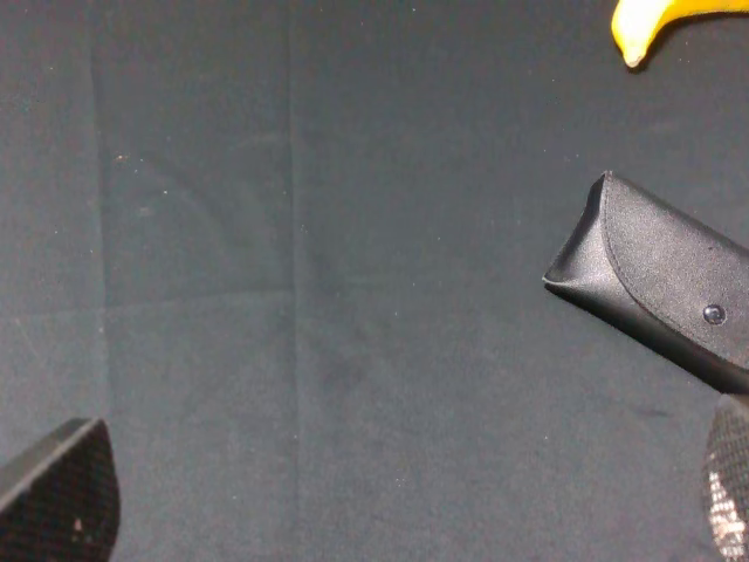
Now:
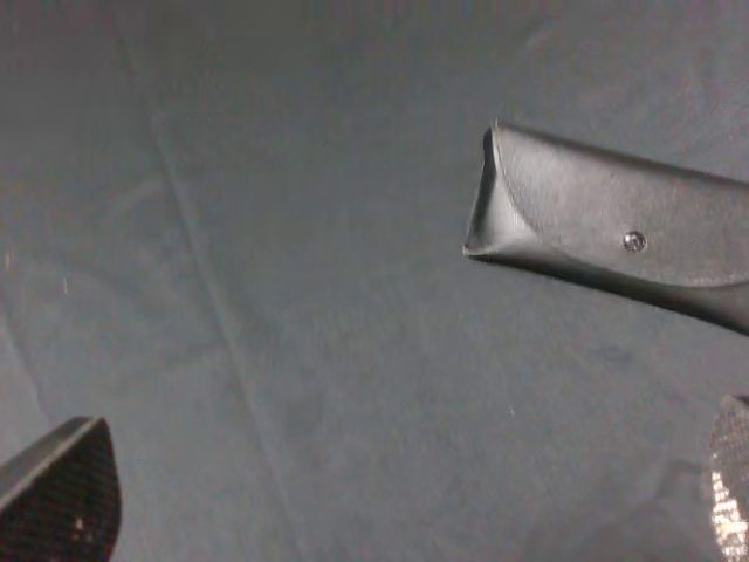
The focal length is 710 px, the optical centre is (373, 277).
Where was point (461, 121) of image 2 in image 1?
[572, 170]
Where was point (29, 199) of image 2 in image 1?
[160, 113]
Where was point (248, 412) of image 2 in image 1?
[293, 354]
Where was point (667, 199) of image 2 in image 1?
out of view
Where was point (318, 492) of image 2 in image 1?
[336, 448]
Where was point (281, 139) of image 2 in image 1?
[402, 135]
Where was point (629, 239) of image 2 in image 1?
[709, 311]
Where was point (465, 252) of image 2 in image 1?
[543, 279]
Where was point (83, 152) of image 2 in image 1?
[222, 91]
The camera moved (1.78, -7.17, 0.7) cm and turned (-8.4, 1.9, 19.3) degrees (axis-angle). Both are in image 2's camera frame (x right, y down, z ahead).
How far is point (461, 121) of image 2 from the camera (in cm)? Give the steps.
Same point in image 1: (572, 170)
Lens distortion: small
Corrected for the turn = (572, 170) rotated by (8.4, -1.9, -19.3) degrees = (489, 5)
Disparity in y = 5 - 121 = -116 px
Pixels from centre = 5 - 277 = -272 px
Depth = (focal length * move down - pixels from centre * move ahead) / disparity = (710 * (-7.17) - (-272) * 0.7) / (-116) = (-5090.7 - (-190.4)) / (-116) = -4900.3 / (-116) = 42.2 cm
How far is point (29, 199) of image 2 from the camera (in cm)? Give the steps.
Same point in image 1: (160, 113)
Lens distortion: small
Corrected for the turn = (160, 113) rotated by (8.4, -1.9, -19.3) degrees = (63, 88)
Disparity in y = 88 - 199 = -111 px
Pixels from centre = 88 - 277 = -189 px
Depth = (focal length * move down - pixels from centre * move ahead) / disparity = (710 * (-7.17) - (-189) * 0.7) / (-111) = (-5090.7 - (-132.3)) / (-111) = -4958.4 / (-111) = 44.7 cm
